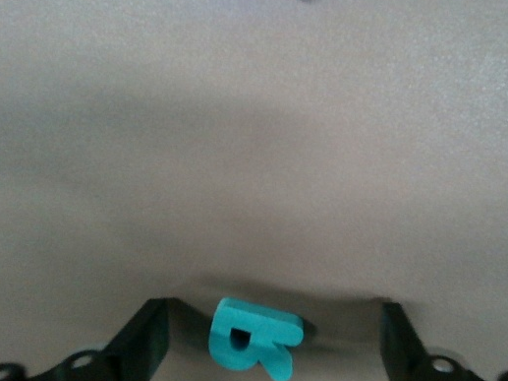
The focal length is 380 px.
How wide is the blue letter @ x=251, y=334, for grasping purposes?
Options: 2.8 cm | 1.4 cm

2.8 cm

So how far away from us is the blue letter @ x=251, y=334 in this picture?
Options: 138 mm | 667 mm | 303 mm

138 mm

